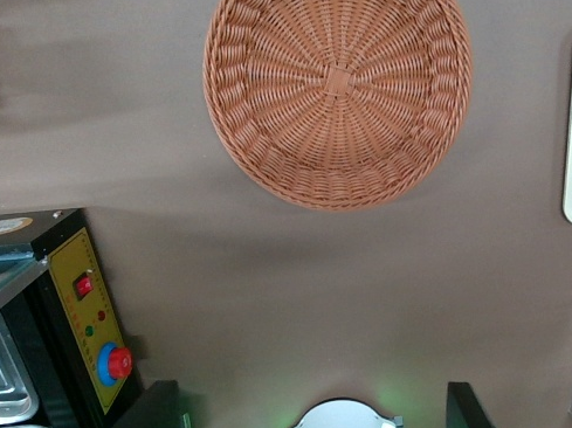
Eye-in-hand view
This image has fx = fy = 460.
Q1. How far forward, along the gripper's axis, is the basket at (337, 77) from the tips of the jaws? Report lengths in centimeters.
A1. 40.3

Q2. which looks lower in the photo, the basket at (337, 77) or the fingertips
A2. the fingertips

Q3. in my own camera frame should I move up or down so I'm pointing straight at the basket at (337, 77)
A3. up

